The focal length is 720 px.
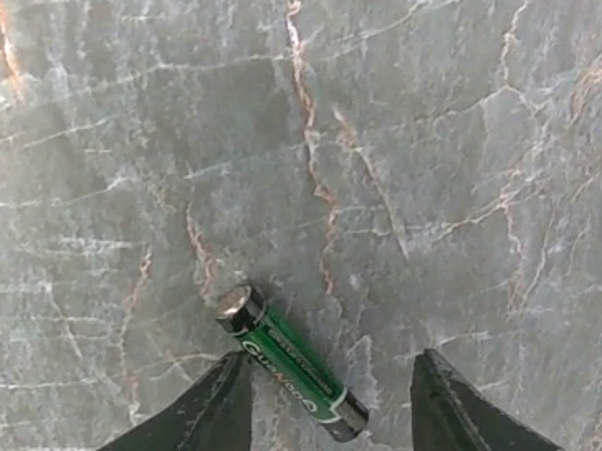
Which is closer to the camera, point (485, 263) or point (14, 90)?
point (14, 90)

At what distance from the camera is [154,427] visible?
99mm

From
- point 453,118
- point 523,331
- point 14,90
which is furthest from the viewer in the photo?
point 523,331

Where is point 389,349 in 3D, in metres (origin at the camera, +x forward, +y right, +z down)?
(0.160, 0.020, 0.028)

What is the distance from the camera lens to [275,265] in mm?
146

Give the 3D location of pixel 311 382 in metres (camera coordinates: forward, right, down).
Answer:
(0.154, 0.002, 0.034)

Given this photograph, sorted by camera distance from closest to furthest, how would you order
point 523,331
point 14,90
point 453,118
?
point 14,90
point 453,118
point 523,331

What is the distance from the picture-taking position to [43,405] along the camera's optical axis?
0.145 meters

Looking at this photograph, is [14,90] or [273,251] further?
[273,251]

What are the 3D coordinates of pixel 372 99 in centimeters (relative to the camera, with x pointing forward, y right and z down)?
(13.9, 1.4, -2.4)

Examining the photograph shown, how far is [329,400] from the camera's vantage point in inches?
6.18

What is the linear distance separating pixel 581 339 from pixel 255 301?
0.084m

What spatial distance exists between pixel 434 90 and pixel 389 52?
0.040 feet

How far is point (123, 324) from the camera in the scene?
0.143m

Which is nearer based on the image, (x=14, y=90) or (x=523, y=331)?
(x=14, y=90)

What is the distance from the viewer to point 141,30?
12.5 cm

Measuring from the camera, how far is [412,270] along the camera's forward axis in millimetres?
154

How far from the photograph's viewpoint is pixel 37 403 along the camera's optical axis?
14.4 cm

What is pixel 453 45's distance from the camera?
0.139 meters

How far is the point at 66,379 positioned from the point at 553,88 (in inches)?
4.54

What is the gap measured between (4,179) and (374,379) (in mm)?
88

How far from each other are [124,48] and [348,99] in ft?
0.135

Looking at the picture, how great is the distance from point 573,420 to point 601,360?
1.8cm
